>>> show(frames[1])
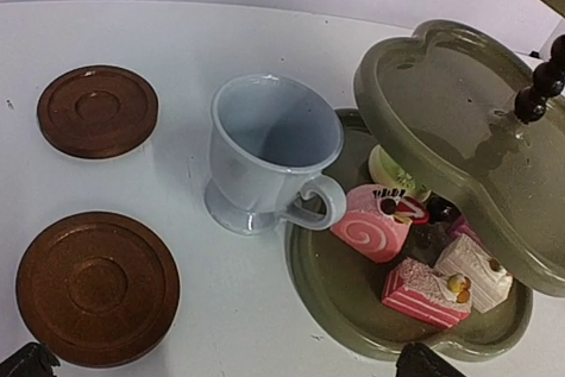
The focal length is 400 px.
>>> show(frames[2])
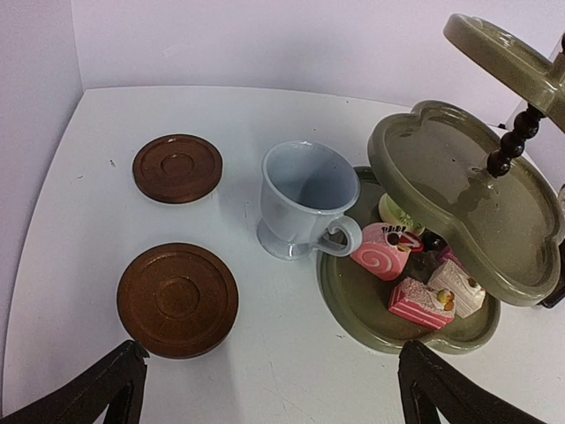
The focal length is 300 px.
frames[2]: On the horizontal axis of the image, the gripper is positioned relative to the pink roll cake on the left.
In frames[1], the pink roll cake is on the right.
